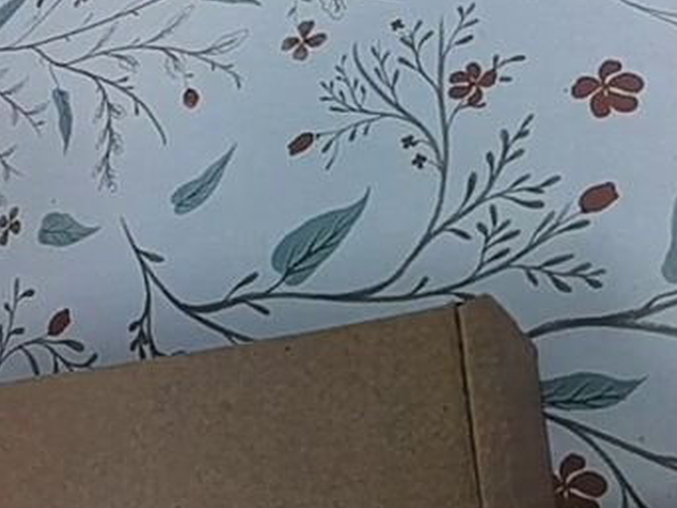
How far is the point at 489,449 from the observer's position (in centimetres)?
9.4

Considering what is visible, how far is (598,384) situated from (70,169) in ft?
0.621

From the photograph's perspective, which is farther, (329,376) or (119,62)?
(119,62)

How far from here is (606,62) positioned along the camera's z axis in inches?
6.14

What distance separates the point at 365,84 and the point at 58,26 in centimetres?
16.1

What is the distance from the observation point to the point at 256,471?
10.9 centimetres

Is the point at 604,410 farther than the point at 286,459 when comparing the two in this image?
Yes

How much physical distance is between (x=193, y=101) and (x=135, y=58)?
1.60 inches

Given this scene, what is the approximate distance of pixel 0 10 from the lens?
0.297 m

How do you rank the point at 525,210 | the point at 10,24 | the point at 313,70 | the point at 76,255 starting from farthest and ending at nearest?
the point at 10,24
the point at 76,255
the point at 313,70
the point at 525,210

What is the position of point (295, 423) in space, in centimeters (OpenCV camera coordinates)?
(-0.7, 2.8, 10.9)

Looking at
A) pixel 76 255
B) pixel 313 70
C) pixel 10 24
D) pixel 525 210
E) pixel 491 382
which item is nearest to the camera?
pixel 491 382

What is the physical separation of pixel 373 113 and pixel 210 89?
0.198 feet

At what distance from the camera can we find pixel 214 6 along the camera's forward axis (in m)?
0.223

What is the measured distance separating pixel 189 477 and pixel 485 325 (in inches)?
2.32

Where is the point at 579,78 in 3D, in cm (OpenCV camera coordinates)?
(5.9, -4.5, 15.8)

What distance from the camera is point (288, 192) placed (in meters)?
0.185

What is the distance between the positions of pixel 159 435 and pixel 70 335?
10.2 cm

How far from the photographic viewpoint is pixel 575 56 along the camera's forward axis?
16.0 centimetres

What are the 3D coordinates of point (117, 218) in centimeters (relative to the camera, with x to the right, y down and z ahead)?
(-7.2, -1.1, 21.2)

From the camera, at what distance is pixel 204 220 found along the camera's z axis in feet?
0.640

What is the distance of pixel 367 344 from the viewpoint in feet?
0.353

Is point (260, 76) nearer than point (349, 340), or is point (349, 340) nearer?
point (349, 340)
